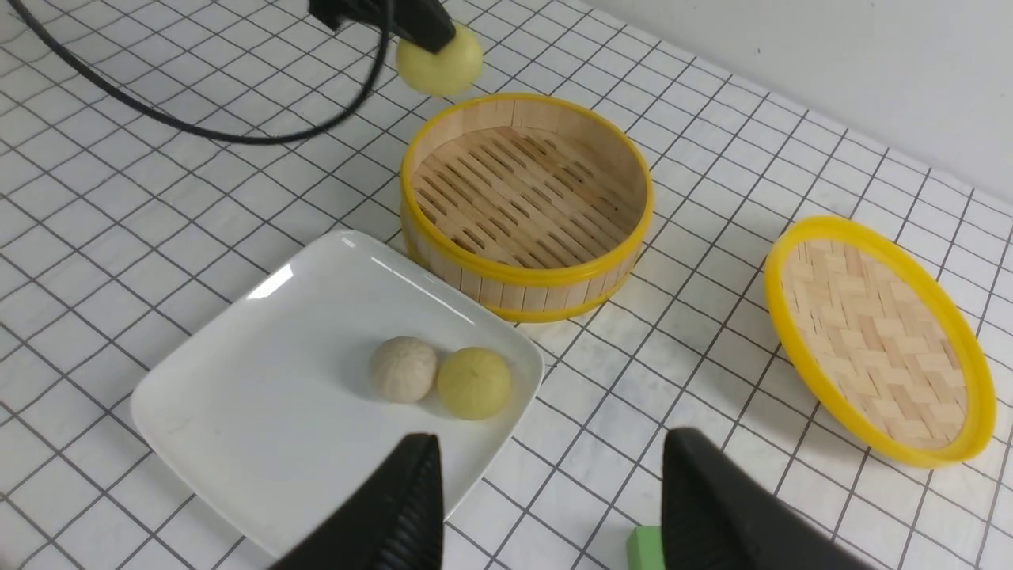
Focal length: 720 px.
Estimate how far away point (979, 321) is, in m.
0.659
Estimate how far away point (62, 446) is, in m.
0.514
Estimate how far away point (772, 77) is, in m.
0.842
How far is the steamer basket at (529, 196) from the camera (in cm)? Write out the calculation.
Physical size ~ 22.6 cm
Edge pixels: (419, 132), (631, 268)
Apparent size = sqrt((631 - 419)**2 + (268 - 132)**2) = 252 px
Distance = focal length * physical size / apparent size = 720 * 22.6 / 252 = 64.6 cm
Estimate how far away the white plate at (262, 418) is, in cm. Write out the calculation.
Physical size ~ 24.0 cm
Edge pixels: (232, 523), (437, 278)
Apparent size = sqrt((437 - 232)**2 + (523 - 278)**2) = 319 px
Distance = focal length * physical size / apparent size = 720 * 24.0 / 319 = 54.2 cm
